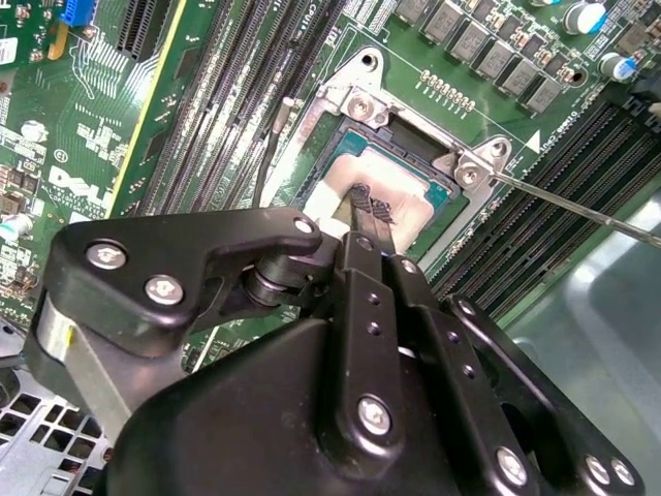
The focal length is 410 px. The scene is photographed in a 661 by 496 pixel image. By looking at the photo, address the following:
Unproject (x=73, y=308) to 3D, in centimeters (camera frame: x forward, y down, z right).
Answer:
(6.7, 1.0, -4.2)

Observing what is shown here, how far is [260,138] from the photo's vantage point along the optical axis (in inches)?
5.78

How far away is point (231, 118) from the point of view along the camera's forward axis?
143mm

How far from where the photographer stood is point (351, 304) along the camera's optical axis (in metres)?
0.09

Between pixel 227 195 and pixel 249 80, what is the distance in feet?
0.14

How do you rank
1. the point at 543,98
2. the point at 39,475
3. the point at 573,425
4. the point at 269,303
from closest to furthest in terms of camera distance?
the point at 573,425 → the point at 269,303 → the point at 543,98 → the point at 39,475

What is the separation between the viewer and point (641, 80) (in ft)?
0.41

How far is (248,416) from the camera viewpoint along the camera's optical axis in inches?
2.33

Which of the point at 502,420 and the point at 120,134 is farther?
the point at 120,134

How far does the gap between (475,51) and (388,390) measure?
0.357 ft

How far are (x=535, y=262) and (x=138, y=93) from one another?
0.546ft

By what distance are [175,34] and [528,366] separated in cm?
12.3

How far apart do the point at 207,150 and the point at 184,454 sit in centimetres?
11.8

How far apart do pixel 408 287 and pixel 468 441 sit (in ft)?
0.17

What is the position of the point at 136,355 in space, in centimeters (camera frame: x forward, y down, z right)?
(6.7, 1.8, -3.2)

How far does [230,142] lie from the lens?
147 mm

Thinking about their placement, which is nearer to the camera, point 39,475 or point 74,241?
point 74,241

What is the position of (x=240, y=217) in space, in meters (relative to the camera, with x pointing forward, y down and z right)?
(0.101, -0.007, -0.022)

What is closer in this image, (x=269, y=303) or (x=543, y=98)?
(x=269, y=303)

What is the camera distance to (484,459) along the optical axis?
0.208 feet

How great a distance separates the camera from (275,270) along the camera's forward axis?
107mm

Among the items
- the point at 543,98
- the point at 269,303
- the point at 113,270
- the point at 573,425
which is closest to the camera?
the point at 113,270

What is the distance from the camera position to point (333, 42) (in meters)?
0.13
